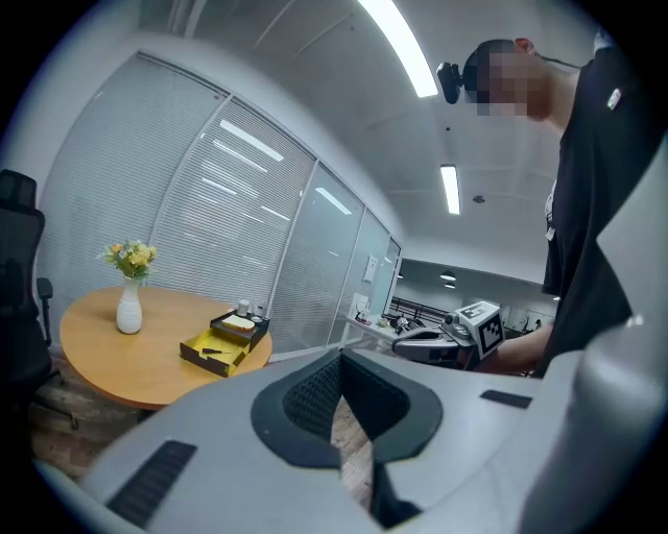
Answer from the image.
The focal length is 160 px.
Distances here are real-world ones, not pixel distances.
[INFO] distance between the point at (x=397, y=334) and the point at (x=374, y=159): 269 cm
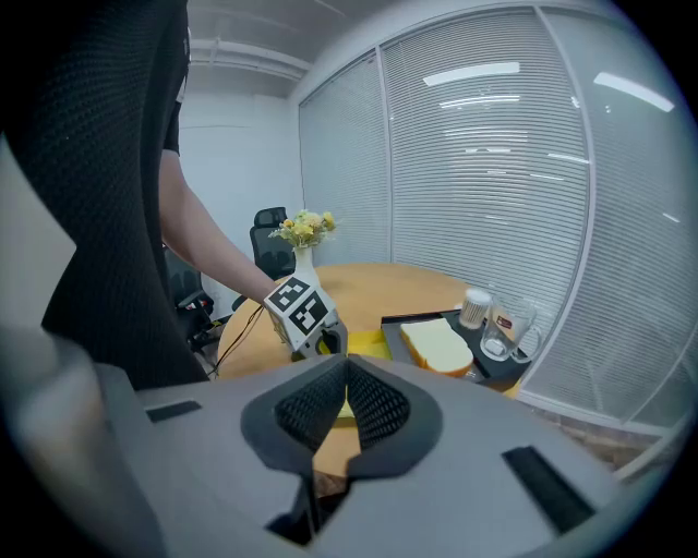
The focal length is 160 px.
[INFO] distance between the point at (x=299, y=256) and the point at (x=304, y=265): 4 cm
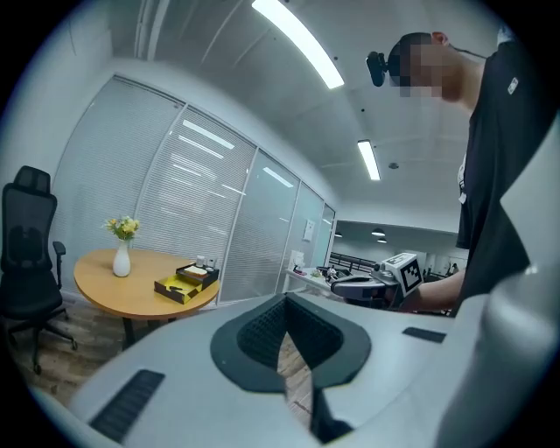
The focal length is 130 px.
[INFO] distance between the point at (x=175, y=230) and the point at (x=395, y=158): 408 cm
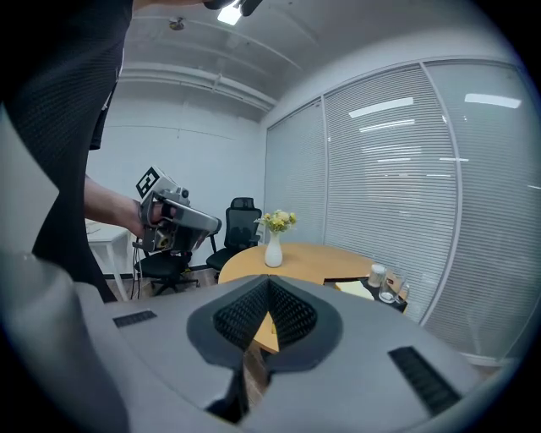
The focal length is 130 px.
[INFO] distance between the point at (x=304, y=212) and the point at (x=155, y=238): 140 cm
